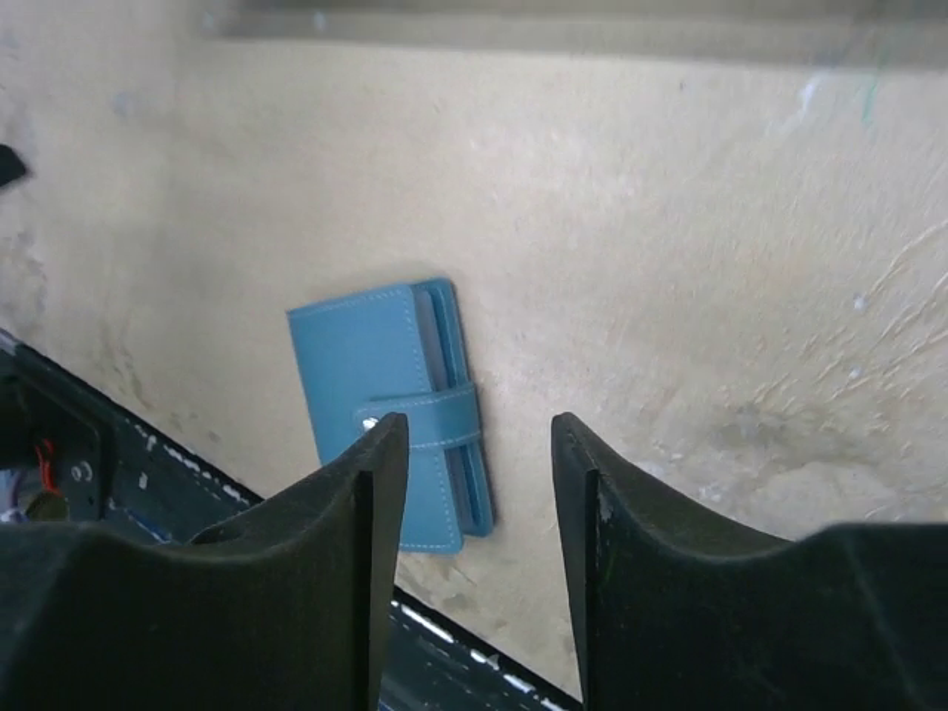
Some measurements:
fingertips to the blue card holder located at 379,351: 85mm
